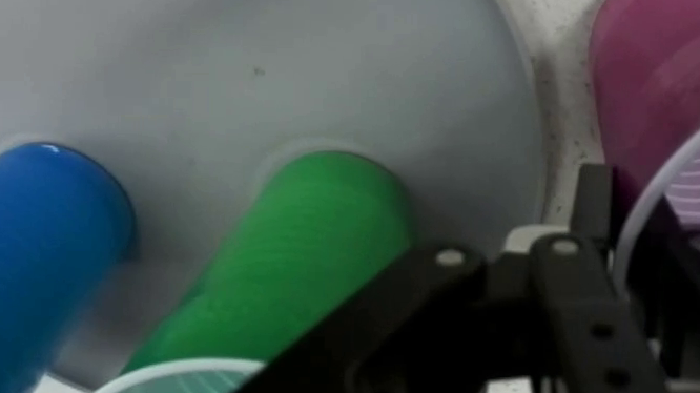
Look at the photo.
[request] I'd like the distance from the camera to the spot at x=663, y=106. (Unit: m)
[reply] 0.145 metres.
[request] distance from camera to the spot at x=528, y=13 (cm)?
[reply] 24.2 centimetres.
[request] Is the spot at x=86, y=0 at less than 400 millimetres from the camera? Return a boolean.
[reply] True
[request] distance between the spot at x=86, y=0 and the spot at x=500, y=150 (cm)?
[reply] 15.0 centimetres.
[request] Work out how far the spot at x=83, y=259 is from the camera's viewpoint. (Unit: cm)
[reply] 28.5 centimetres.
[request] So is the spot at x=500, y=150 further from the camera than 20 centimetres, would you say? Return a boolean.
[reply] True
